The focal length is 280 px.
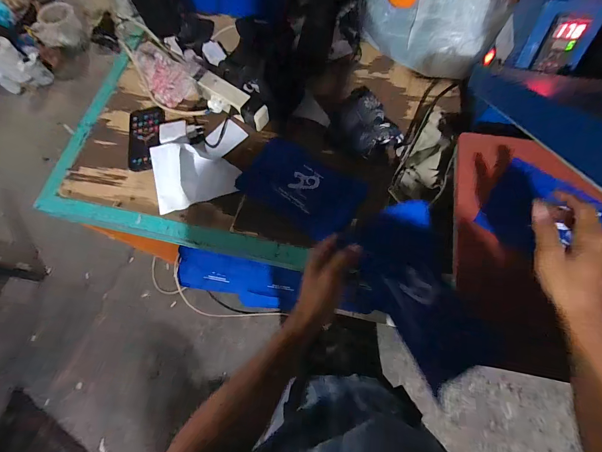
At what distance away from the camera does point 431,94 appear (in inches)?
27.15

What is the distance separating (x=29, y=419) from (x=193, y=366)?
0.657 meters

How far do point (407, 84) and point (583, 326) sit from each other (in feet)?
1.988

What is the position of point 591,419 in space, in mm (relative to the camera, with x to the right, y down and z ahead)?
(299, 199, 292)

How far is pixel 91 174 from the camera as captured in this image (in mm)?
659

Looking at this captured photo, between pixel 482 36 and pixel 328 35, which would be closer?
pixel 482 36

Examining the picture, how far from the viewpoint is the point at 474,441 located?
3.712ft

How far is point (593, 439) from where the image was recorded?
29.0cm

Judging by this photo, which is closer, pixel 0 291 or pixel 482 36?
pixel 482 36

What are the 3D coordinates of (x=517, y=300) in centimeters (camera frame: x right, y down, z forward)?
(32.0, 11.1, 42.1)

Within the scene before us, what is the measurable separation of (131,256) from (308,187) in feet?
4.042

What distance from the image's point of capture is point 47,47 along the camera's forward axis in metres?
2.014

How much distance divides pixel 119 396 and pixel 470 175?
1.582 metres

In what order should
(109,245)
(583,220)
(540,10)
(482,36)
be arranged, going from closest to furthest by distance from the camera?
(583,220) < (540,10) < (482,36) < (109,245)

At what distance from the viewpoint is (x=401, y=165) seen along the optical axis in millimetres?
593

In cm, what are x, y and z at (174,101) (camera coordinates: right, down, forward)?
(-31.0, -30.7, 69.8)

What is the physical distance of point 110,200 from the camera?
62.4cm

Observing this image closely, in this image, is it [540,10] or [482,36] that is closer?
[540,10]

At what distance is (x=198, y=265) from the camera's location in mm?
1174

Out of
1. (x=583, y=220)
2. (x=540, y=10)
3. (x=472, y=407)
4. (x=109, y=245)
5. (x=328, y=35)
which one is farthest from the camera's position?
(x=109, y=245)

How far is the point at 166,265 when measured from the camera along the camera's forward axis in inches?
56.71

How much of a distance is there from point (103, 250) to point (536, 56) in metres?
1.752

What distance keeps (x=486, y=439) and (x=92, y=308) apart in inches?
73.36
